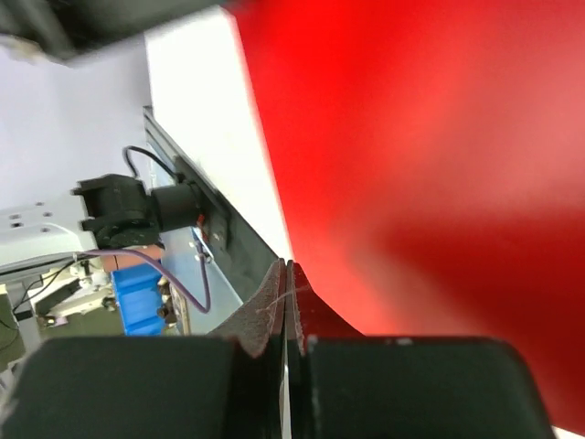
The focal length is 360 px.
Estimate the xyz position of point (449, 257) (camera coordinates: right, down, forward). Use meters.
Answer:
(0.049, 0.011, 0.110)

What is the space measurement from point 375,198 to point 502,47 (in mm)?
61

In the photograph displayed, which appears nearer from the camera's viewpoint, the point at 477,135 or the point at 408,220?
the point at 477,135

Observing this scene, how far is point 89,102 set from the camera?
0.659m

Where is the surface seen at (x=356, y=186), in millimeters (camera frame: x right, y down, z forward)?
(25, -13, 138)

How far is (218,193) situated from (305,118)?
323mm

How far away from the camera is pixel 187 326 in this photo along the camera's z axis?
0.782 m

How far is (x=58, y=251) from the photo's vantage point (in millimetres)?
408

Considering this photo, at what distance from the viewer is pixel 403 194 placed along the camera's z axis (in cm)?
11.9

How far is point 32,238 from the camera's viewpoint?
1.256 feet

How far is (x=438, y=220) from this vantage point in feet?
0.361

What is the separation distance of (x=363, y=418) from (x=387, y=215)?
0.342ft

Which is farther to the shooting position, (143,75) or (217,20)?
(143,75)

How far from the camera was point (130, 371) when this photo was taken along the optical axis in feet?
0.105

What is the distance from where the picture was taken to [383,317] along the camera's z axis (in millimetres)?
141

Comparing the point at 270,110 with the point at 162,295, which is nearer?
the point at 270,110

